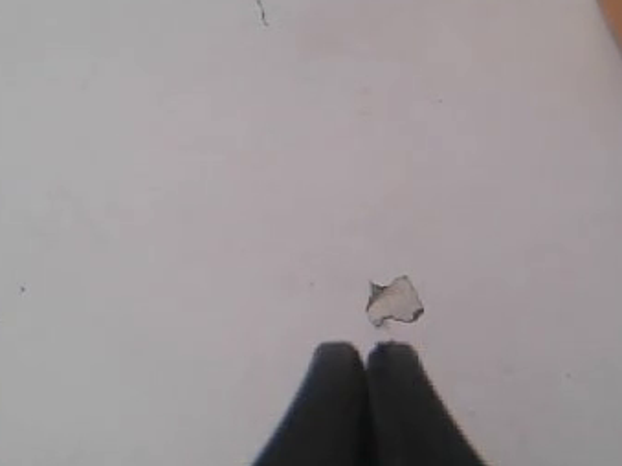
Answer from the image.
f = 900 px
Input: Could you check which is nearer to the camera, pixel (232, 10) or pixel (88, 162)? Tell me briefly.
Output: That's pixel (88, 162).
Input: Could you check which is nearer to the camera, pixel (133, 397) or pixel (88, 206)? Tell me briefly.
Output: That's pixel (133, 397).
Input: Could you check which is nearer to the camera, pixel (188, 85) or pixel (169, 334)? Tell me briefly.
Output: That's pixel (169, 334).
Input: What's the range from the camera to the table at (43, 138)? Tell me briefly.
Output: That's 41.2 centimeters.
